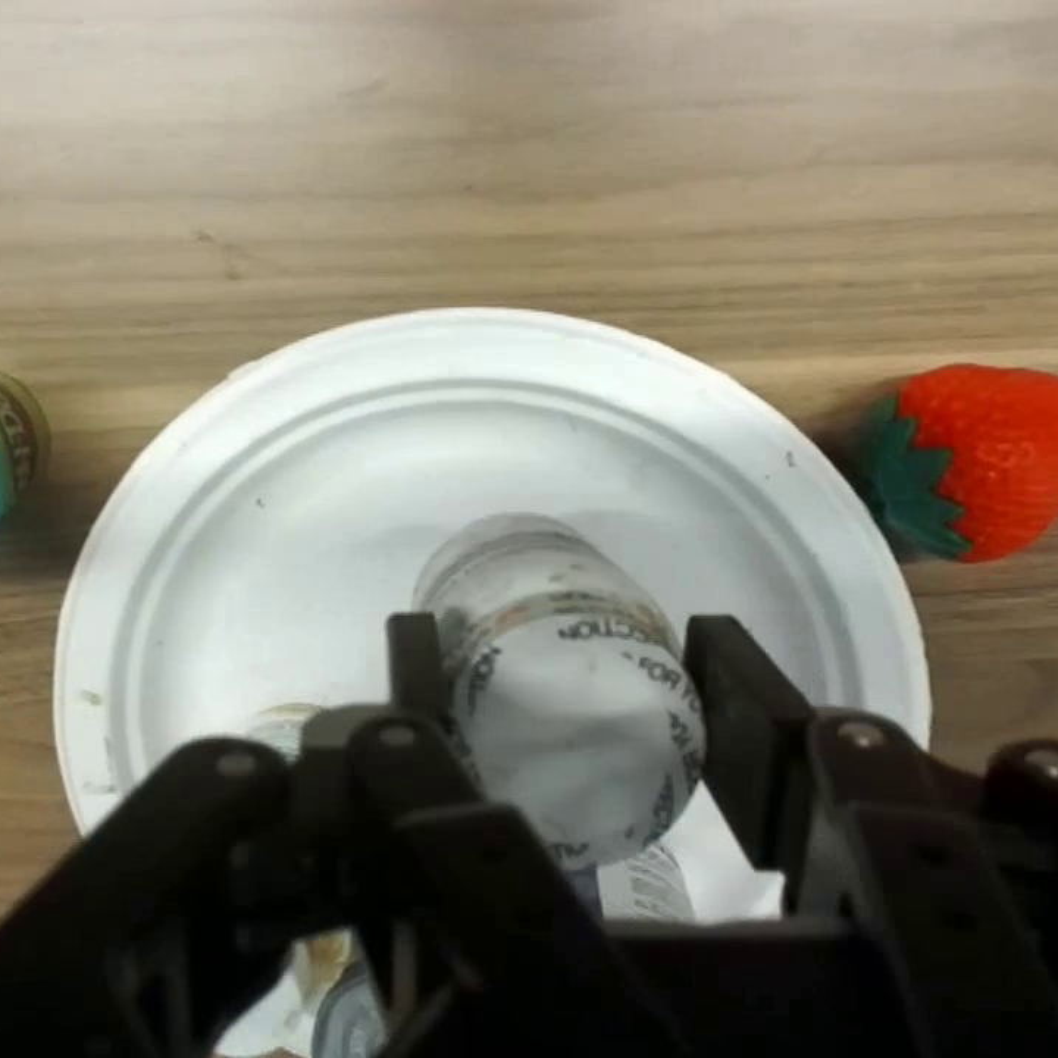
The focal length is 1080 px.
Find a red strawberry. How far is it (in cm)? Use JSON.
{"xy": [983, 443], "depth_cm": 22.2}
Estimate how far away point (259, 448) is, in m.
0.26
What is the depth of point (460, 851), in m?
0.10
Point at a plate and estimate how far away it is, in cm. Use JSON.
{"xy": [428, 420], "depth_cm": 26.3}
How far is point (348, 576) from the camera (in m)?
0.28
